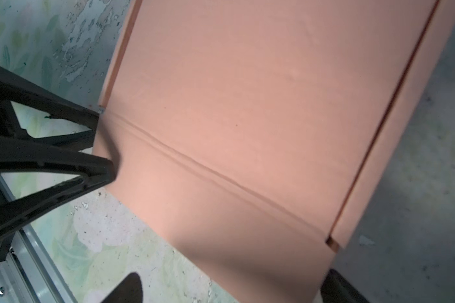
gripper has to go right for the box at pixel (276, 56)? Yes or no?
yes

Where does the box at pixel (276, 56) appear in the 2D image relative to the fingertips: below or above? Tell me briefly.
The box at pixel (276, 56) appears above the fingertips in the 2D image.

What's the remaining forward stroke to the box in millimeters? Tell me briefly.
38 mm.

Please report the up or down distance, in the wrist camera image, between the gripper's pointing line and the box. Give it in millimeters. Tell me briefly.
81 mm up.

